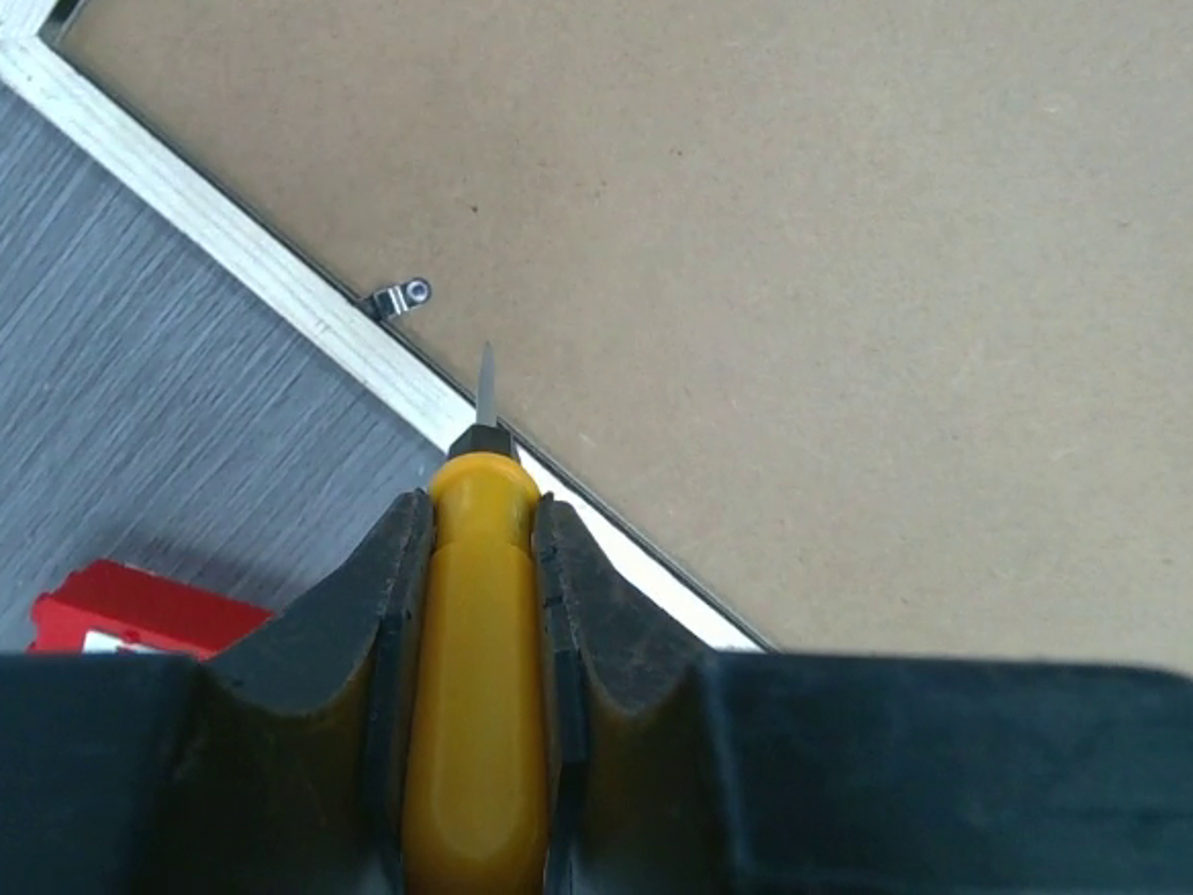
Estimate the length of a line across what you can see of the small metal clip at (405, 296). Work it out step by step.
Actual span ≈ 1.9 cm
Endpoints: (365, 310), (429, 288)
Apparent span = √((429 − 365)² + (310 − 288)²) = 68 px
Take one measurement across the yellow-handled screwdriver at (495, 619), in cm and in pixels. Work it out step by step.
Actual span ≈ 1.2 cm
Endpoints: (423, 619), (538, 619)
Apparent span = 538 − 423 = 115 px
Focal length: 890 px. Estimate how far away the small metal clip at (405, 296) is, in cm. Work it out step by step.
Depth = focal length × actual span / apparent span = 890 × 1.9 / 68 = 24.9 cm
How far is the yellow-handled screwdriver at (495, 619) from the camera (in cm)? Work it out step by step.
Depth = focal length × actual span / apparent span = 890 × 1.2 / 115 = 9.3 cm
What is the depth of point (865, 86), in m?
0.22
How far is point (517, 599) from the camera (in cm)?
9.8
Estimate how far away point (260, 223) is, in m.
0.24
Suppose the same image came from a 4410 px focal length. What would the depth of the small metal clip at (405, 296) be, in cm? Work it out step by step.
Depth = focal length × actual span / apparent span = 4410 × 1.9 / 68 = 123.2 cm
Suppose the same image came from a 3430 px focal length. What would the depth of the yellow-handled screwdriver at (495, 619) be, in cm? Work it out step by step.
Depth = focal length × actual span / apparent span = 3430 × 1.2 / 115 = 35.8 cm
